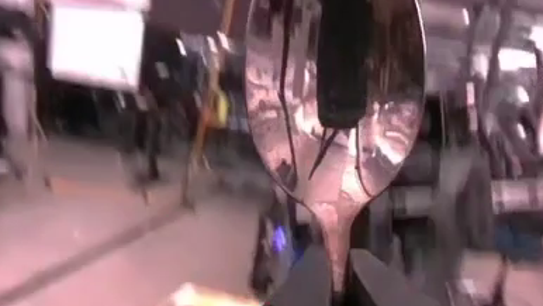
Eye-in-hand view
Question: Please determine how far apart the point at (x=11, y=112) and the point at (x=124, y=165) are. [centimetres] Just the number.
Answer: 119.4

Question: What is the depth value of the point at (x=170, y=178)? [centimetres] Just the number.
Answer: 484.1

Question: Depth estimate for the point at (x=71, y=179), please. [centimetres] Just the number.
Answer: 421.8

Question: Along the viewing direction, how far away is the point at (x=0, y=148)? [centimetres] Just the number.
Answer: 418.7

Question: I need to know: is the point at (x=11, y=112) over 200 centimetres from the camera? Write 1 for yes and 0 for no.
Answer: 1

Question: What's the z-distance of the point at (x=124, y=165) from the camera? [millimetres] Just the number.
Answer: 5092

